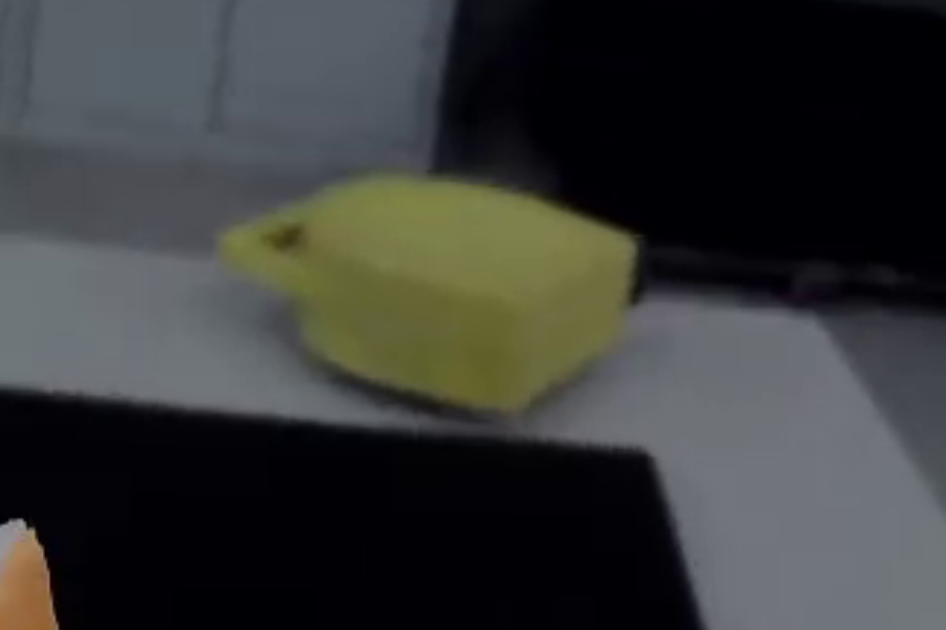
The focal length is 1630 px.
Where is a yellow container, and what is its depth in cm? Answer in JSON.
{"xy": [446, 291], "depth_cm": 92.8}
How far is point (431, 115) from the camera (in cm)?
354.1
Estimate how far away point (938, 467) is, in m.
2.791
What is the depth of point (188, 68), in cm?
342.2
